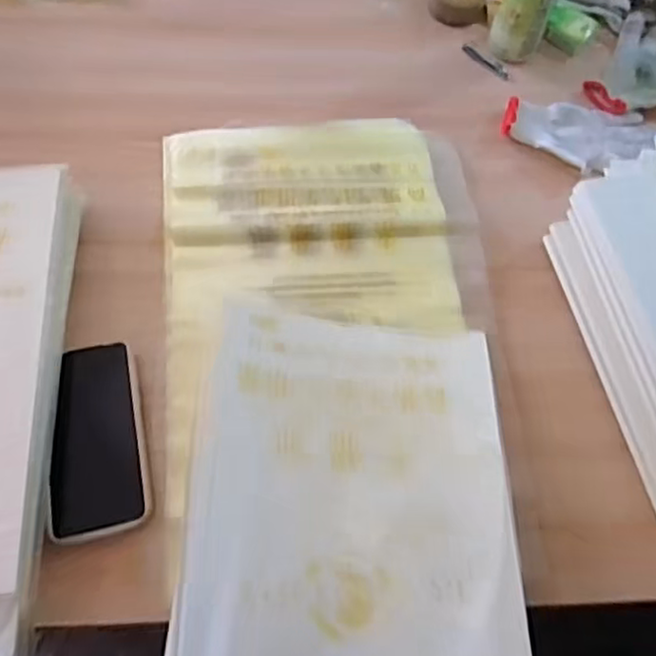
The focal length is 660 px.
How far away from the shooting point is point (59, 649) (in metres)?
1.245

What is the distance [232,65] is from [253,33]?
0.176 feet

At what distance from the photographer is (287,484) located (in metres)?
0.539

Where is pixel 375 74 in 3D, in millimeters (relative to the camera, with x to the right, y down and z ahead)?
(64, -349, 856)

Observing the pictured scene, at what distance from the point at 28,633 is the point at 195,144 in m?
0.478

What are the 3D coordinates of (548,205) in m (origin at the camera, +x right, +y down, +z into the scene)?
(0.237, -0.137, 0.710)

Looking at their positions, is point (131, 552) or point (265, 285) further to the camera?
point (265, 285)

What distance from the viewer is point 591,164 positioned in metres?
0.744

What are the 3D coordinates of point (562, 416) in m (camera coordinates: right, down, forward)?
(0.217, 0.075, 0.645)

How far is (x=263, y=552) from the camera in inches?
19.94

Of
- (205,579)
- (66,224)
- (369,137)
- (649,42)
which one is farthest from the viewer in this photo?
(649,42)

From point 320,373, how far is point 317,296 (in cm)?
8.7

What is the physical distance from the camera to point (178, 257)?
67.2cm

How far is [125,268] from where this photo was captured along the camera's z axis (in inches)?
26.93

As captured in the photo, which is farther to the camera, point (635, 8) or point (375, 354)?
point (635, 8)

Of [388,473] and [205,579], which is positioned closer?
[205,579]

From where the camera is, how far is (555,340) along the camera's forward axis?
0.676 m

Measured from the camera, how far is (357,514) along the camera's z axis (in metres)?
0.529

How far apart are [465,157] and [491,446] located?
13.02 inches

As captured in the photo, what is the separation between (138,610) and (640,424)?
1.479ft

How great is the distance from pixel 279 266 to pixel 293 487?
0.759 feet

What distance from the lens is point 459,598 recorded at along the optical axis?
49.3 centimetres

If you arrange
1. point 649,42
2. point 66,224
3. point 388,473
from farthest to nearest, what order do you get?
point 649,42, point 66,224, point 388,473
